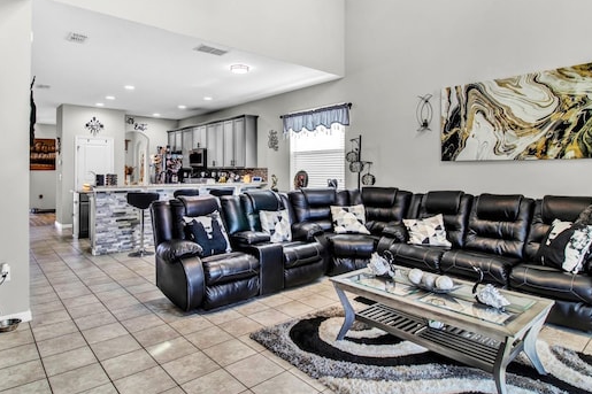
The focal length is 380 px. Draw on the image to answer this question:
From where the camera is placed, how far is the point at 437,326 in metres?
2.95

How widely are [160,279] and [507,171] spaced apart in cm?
410

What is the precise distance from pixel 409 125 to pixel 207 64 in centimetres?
304

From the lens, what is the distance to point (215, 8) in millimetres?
4510

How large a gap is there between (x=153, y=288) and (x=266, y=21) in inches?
147

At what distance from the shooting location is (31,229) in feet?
27.0

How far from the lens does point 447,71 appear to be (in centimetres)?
507

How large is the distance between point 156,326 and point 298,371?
137cm

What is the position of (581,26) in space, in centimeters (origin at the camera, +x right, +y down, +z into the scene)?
(292, -176, 401)

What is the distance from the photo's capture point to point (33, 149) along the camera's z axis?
11191 millimetres

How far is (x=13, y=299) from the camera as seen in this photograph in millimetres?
3186

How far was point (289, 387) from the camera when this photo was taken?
236 centimetres

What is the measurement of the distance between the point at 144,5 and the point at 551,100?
4489mm

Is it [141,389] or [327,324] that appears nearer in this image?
[141,389]

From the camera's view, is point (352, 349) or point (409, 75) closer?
point (352, 349)

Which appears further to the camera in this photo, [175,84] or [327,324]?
[175,84]

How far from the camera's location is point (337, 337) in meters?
2.97

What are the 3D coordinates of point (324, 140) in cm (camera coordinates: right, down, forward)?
(50, -101, 675)

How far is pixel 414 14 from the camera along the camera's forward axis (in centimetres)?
540

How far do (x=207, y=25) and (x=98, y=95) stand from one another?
395 centimetres

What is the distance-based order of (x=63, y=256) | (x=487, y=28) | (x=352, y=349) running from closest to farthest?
1. (x=352, y=349)
2. (x=487, y=28)
3. (x=63, y=256)

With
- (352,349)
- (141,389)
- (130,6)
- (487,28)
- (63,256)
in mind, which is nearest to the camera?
(141,389)

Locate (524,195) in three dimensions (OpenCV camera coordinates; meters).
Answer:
(2.58, -0.02, 4.47)
